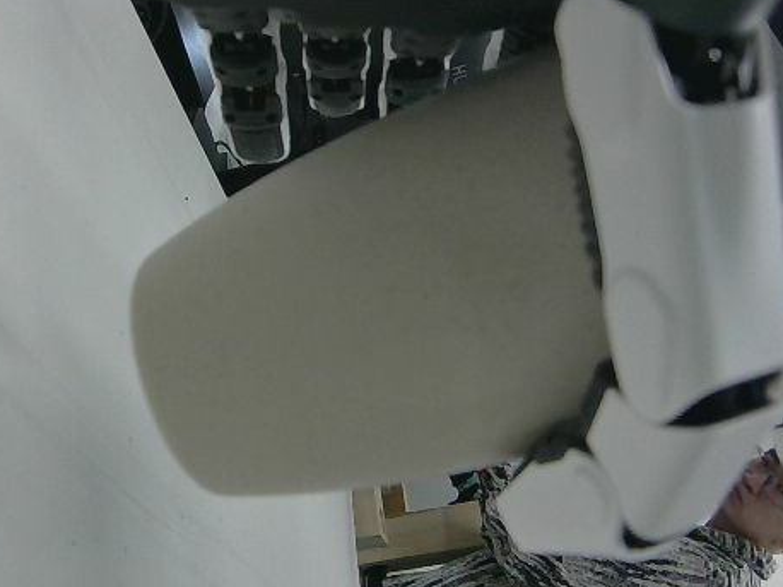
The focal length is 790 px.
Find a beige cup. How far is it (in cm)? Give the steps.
Pixel: (385, 300)
Edges: (319, 149), (449, 473)
Apparent span = sqrt((449 - 319)^2 + (473 - 149)^2) = 349 px
True span: about 5.4 cm
Depth = focal length * true span / apparent span = 790 * 5.4 / 349 = 12.2 cm
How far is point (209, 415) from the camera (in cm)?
13.1
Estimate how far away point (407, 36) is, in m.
0.14
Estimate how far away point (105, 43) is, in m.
0.58
